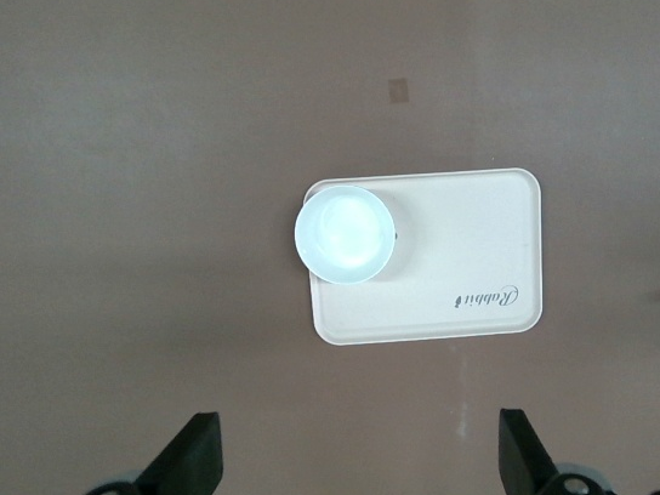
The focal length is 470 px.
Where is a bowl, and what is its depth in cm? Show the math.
Position in the image: (343, 229)
Edges: (295, 235), (394, 235)
Span in the image = 394 − 295 = 99 px
True span ≈ 12.0 cm
Distance from the camera = focal length × true span ÷ span in the image = 470 × 12.0 ÷ 99 = 57.0 cm
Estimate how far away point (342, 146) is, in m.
0.597
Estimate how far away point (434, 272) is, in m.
0.624
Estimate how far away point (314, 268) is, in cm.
56.8
